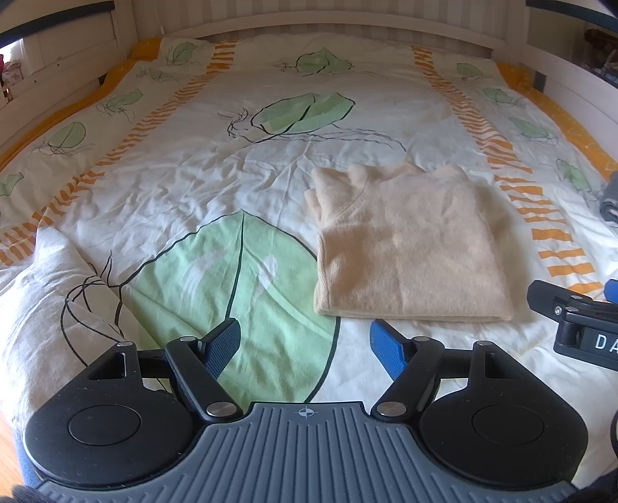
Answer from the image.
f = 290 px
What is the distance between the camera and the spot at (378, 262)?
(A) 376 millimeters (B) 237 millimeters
(B) 237 millimeters
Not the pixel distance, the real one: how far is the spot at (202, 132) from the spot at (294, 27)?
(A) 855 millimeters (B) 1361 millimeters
(A) 855 millimeters
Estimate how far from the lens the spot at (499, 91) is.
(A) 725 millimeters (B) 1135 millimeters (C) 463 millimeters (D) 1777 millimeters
(A) 725 millimeters
